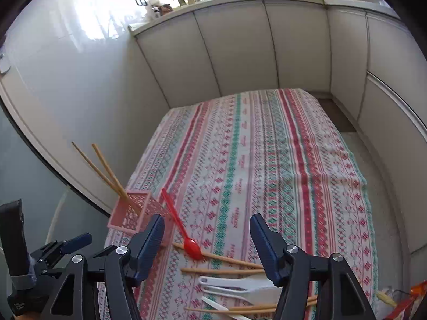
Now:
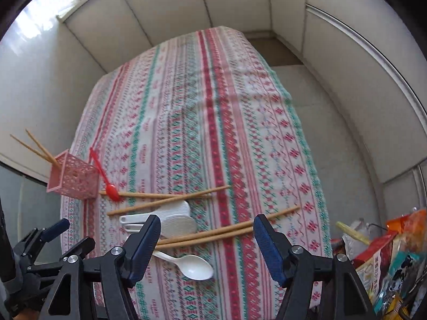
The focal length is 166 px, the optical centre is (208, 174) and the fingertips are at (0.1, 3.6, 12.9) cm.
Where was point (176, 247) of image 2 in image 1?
[259, 312]
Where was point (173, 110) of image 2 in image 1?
[269, 179]
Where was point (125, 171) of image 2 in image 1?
[211, 230]
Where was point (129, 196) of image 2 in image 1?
[213, 257]
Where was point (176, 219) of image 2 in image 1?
[266, 290]
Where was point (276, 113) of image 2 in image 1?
[355, 199]
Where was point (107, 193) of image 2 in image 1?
[185, 247]
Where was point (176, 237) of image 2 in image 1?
[262, 305]
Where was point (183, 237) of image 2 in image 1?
[269, 305]
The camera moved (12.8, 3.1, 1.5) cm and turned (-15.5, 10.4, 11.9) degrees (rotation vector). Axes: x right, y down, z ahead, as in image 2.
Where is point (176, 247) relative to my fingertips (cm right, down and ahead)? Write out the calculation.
Match in image 1: (259, 312)
Lens distortion: too large to triangulate
Estimated depth ≈ 22.7 cm
Right of the camera ≈ -4.7 cm
Down from the camera ≈ 10.8 cm
Offset = (right, down, depth) − fingertips = (-4.7, 10.8, 22.7) − (0.1, 3.6, 12.9) = (-4.8, 7.2, 9.8) cm
Would closing now pinch that exact spot? no
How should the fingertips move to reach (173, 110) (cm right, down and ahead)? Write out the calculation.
Match in image 1: (269, 179)
Lens distortion: too large to triangulate
Estimated depth ≈ 31.3 cm
Right of the camera ≈ -7.1 cm
Down from the camera ≈ -13.0 cm
Offset = (right, down, depth) − fingertips = (-7.1, -13.0, 31.3) − (0.1, 3.6, 12.9) = (-7.2, -16.6, 18.4) cm
Would closing now pinch that exact spot? no
